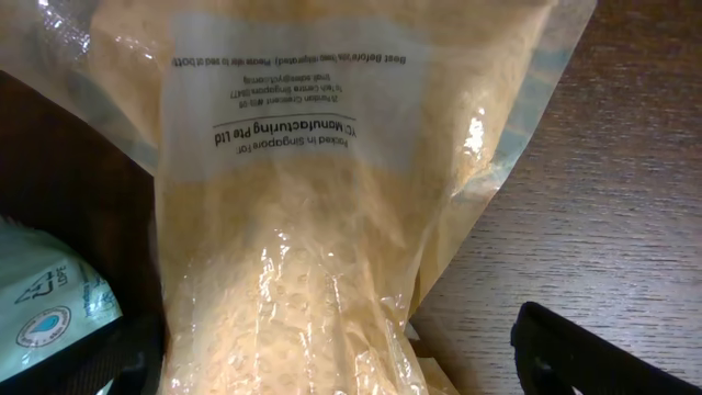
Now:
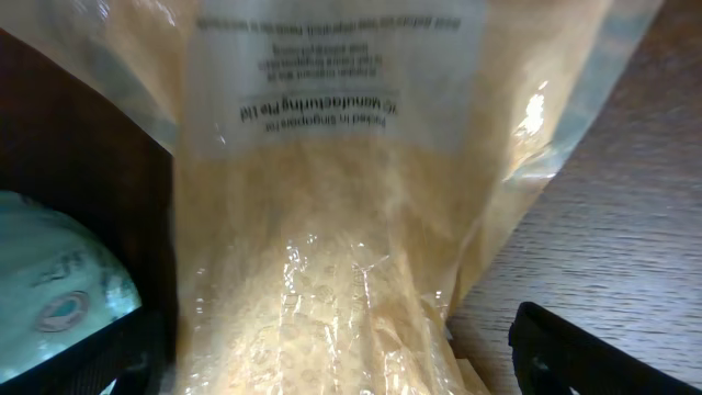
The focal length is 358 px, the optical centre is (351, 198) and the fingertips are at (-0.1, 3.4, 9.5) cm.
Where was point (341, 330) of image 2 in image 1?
[315, 334]
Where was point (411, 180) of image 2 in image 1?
[371, 195]
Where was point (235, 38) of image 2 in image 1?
[207, 70]
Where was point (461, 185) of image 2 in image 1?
[412, 199]
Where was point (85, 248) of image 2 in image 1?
[67, 264]
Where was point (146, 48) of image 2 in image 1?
[126, 79]
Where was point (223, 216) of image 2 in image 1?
[201, 232]
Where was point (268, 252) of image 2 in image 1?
[243, 264]
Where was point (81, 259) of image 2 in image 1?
[64, 275]
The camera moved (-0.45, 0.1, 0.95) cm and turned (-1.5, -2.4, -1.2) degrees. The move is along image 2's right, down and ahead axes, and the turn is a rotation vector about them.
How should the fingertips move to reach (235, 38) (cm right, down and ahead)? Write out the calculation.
In image 1: (207, 70)
Lens distortion: small
With the camera's turn undone = (207, 70) rotated by (1.5, 2.4, 1.2) degrees = (226, 59)
Shift in y = 59 - 38 = 21 px
Pixels from centre = 59 - 198 = -139 px
Depth = (focal length · move down - pixels from centre · move ahead) / shift = (358 · 0.1 - (-139) · 0.95) / 21 = (35.8 - (-132.05)) / 21 = 167.85 / 21 = 8.0 cm
Right of the camera = (x - centre x) · depth / focal length = (235 - 351) · 8.0 / 358 = -2.6 cm
Down from the camera = (y - centre y) · depth / focal length = (38 - 198) · 8.0 / 358 = -3.6 cm
Offset = (right, down, depth) - fingertips = (-2.6, -3.6, 8.0) - (-0.1, 3.4, 9.5) = (-2.5, -7.0, -1.5) cm
Is that point where the fingertips would close? no
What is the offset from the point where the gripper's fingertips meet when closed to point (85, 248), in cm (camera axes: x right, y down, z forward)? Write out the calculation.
In image 1: (67, 264)
Lens distortion: small
With the camera's turn undone = (67, 264) rotated by (1.5, 2.4, 1.2) degrees = (91, 247)
Shift in x = 91 - 85 = 6 px, too small to triangulate
Depth ≈ 9.4 cm
Right of the camera = (x - centre x) · depth / focal length = (85 - 351) · 9.4 / 358 = -7.0 cm
Down from the camera = (y - centre y) · depth / focal length = (248 - 198) · 9.4 / 358 = 1.3 cm
Offset = (right, down, depth) - fingertips = (-7.0, 1.3, 9.4) - (-0.1, 3.4, 9.5) = (-6.9, -2.1, -0.1) cm
Is that point where the fingertips would close? no
